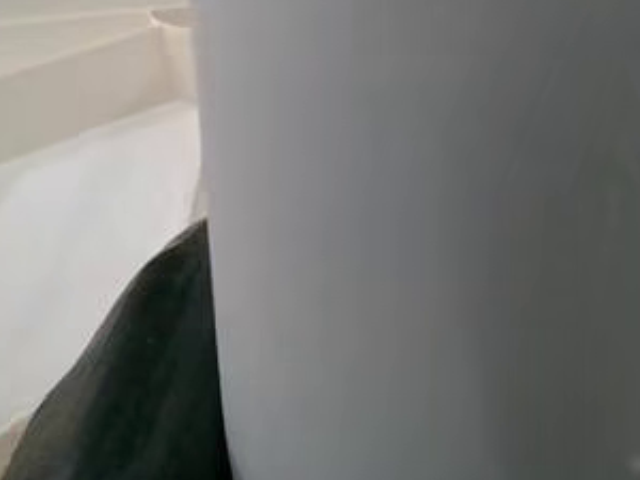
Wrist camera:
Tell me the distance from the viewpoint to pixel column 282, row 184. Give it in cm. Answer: 5.4 cm
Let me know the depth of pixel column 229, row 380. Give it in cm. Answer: 6.3 cm
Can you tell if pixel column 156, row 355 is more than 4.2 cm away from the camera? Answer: yes
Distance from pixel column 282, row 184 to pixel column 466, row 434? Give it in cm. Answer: 1.9 cm
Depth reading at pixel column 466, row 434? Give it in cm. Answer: 5.5 cm
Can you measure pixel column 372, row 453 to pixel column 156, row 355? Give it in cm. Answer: 1.9 cm
